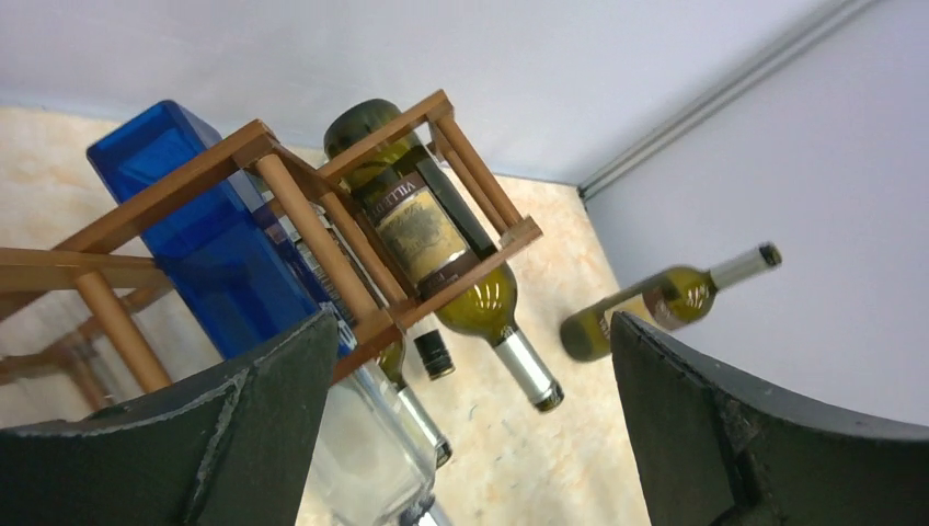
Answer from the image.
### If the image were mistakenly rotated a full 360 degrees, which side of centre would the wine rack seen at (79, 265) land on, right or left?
left

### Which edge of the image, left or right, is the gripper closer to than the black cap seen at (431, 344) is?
right

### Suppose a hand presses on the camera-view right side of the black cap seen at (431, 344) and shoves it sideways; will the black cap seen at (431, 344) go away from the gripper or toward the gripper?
away from the gripper

